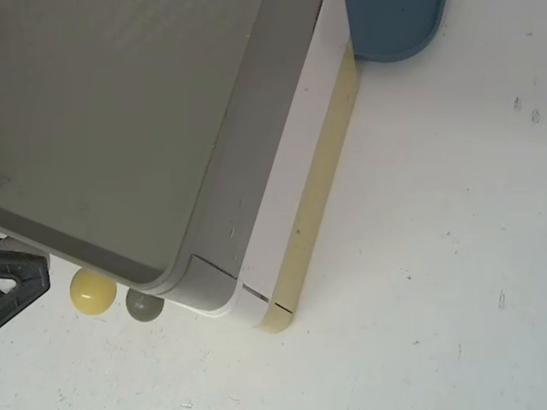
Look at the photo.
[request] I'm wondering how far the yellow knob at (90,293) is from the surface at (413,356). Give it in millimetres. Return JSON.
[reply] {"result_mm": 208}
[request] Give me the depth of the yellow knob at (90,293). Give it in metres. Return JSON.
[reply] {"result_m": 0.30}
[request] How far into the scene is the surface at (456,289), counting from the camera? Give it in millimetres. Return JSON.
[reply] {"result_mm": 374}
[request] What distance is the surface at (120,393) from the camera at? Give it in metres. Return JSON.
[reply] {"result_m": 0.39}
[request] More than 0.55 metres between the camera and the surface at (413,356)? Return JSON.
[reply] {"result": false}
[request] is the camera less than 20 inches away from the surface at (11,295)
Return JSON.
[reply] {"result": true}
